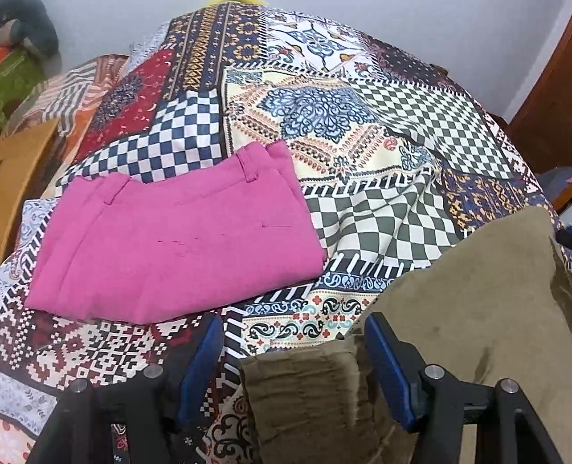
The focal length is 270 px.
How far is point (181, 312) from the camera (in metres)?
0.170

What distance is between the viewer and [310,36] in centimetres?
41.2

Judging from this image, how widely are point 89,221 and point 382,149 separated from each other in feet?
0.939

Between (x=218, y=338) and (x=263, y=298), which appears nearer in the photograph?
(x=218, y=338)

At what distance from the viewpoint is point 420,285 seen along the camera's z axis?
6.12 inches

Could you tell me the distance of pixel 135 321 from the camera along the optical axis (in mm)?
171

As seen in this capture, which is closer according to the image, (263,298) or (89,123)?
(263,298)

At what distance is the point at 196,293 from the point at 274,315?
0.178ft

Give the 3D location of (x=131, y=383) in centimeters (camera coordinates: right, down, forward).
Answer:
(-4.8, 4.5, 6.5)

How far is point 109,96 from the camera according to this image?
343 mm

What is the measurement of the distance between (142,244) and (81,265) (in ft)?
0.191

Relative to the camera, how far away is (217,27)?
361 mm

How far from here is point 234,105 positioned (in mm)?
284

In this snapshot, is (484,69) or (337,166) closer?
(337,166)

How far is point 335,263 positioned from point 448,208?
0.157 meters

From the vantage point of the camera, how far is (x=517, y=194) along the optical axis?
0.973ft

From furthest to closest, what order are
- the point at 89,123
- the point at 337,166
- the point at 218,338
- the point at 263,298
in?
the point at 89,123
the point at 337,166
the point at 263,298
the point at 218,338

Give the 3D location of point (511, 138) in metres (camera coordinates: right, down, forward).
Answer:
(1.798, -0.793, 1.546)

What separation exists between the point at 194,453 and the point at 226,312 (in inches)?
3.64

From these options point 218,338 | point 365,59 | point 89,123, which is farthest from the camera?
point 365,59

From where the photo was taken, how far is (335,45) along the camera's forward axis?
0.417m

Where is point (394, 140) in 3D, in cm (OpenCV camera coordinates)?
(10.7, -9.2, 24.6)

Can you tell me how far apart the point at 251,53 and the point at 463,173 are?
1.158 feet
